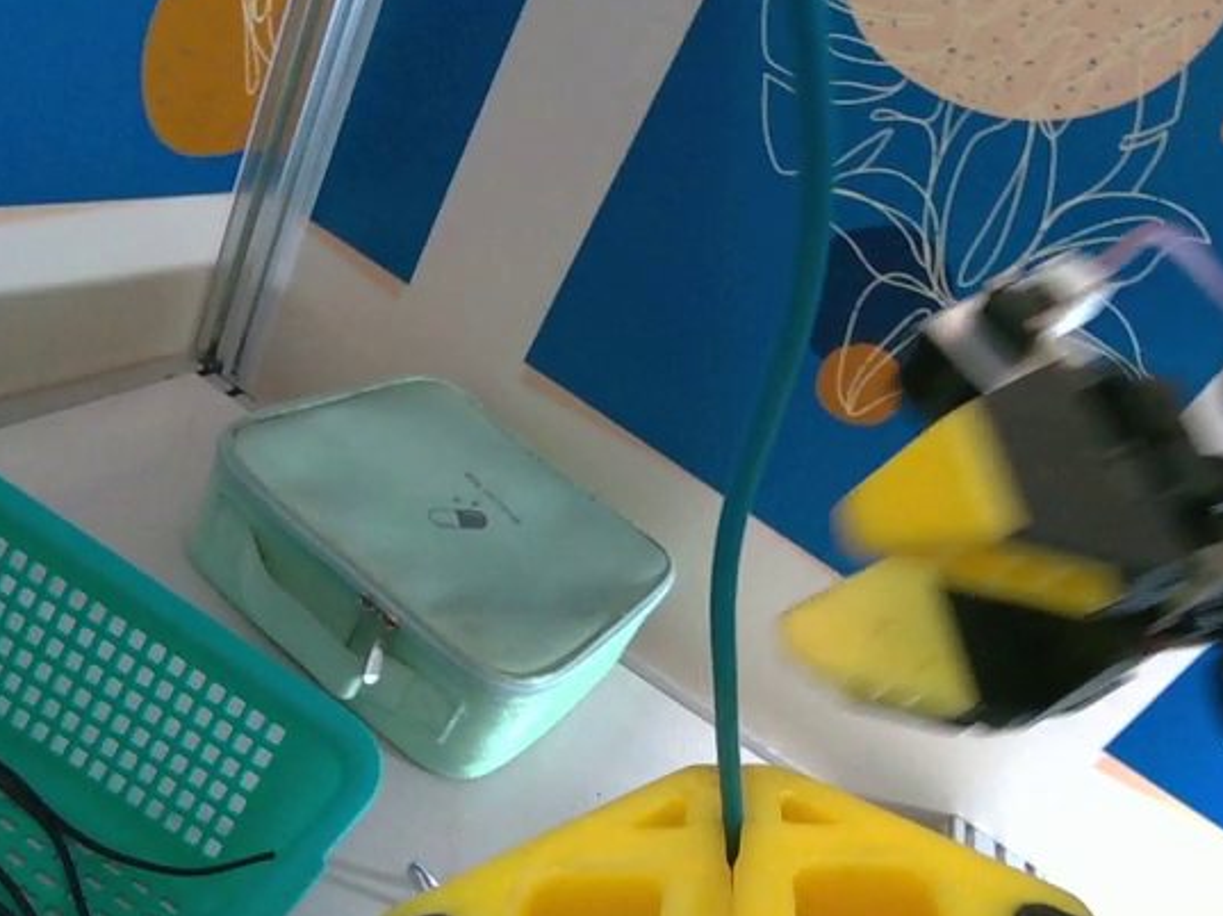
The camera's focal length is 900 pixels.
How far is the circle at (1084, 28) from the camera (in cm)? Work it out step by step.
Actual size ≈ 21.1 cm
Edge pixels: (859, 28), (1219, 28)
Size in the image = 1219 − 859 = 360 px
Depth = focal length × actual size ÷ size in the image = 900 × 21.1 ÷ 360 = 52.8 cm
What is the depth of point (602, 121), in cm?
62.7
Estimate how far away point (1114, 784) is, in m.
0.694
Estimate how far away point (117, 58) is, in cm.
52.6
